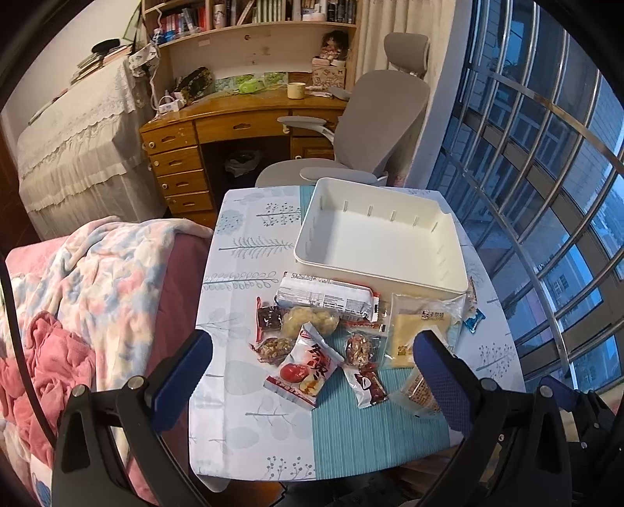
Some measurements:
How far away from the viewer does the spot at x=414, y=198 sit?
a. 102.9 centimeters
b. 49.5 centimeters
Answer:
b
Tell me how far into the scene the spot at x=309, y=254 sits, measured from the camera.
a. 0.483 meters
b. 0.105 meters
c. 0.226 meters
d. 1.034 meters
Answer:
a
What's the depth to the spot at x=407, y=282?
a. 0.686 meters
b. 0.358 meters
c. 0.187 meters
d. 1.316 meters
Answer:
b
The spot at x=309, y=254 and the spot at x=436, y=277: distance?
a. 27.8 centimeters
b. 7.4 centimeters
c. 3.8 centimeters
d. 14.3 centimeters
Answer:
a
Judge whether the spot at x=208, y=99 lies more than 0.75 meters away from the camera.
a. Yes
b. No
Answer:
a
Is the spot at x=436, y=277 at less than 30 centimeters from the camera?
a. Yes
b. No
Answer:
b
